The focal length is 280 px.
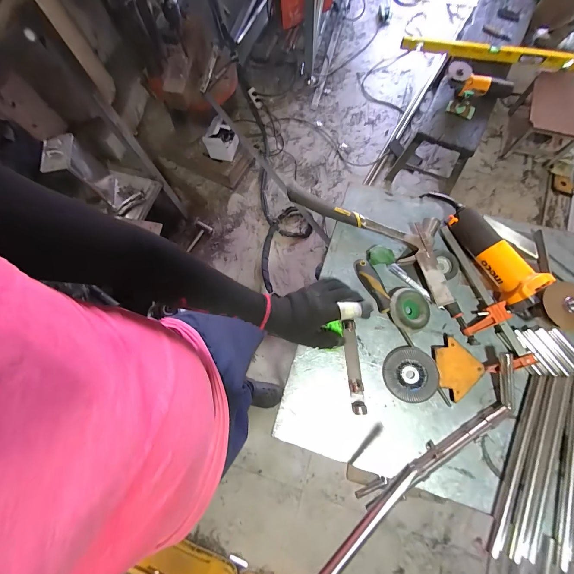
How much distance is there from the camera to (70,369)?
212 millimetres

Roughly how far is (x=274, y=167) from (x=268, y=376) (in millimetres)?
1230

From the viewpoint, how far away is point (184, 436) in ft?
1.089

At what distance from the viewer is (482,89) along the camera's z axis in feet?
3.938

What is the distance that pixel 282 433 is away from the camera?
50.3cm

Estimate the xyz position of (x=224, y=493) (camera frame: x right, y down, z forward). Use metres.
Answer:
(-0.283, 0.933, 1.261)

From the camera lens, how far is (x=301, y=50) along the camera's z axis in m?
1.813

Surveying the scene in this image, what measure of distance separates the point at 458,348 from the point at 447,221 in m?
0.258

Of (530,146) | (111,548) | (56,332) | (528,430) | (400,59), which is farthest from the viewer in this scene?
(400,59)

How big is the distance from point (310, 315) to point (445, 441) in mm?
318

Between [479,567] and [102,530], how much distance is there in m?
1.610

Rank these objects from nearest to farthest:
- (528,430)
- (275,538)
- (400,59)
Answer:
1. (528,430)
2. (275,538)
3. (400,59)

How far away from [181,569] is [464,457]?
120.6 cm

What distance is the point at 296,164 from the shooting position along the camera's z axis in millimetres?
1726

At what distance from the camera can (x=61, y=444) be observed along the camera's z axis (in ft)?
0.643

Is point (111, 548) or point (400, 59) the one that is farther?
point (400, 59)

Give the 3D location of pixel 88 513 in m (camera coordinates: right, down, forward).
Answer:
(-0.150, 0.171, 0.211)

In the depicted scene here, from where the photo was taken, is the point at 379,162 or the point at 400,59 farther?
the point at 400,59

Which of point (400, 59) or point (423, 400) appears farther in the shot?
point (400, 59)

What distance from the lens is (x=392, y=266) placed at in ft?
1.859

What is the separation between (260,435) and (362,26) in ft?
9.304

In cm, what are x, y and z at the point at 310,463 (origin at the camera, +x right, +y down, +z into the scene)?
(11.0, 80.9, 128.0)

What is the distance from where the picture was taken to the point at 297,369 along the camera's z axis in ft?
1.753
